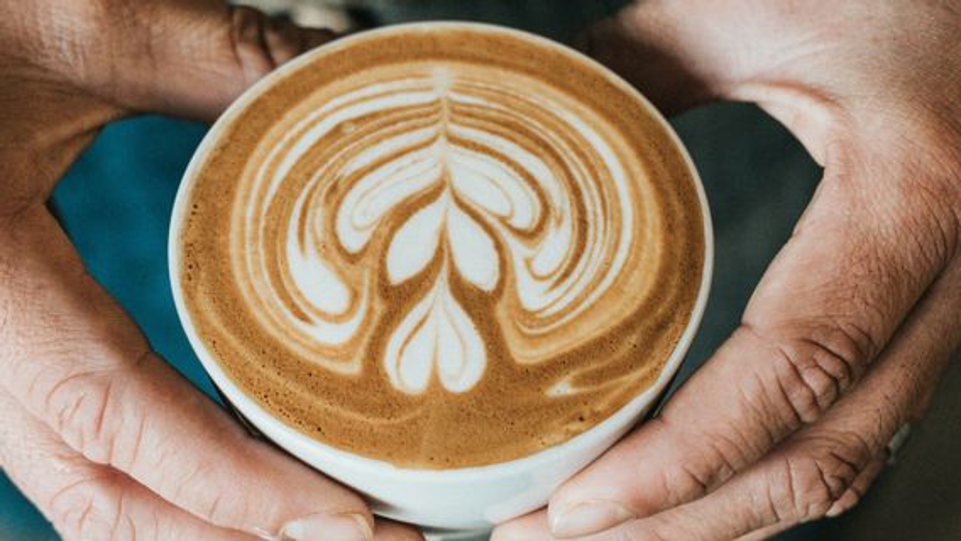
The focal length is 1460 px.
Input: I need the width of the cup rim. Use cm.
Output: Around 9.7 centimeters
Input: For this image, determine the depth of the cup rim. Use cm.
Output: Around 25.6 centimeters
